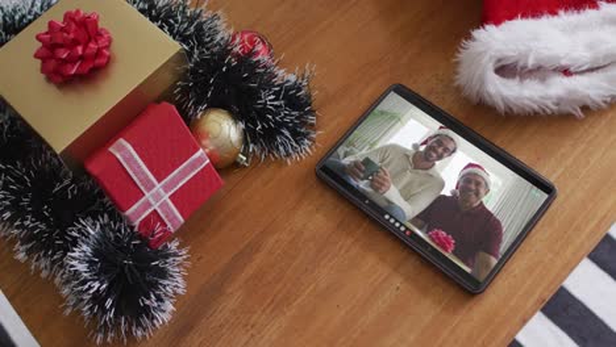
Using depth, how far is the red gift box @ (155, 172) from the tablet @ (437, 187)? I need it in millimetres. about 292 mm
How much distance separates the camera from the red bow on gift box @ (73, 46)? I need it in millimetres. about 889 mm
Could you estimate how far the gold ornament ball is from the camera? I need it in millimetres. about 944 mm
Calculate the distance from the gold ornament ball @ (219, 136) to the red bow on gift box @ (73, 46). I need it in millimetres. about 171 mm
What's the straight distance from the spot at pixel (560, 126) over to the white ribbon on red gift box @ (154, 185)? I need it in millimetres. about 439 mm
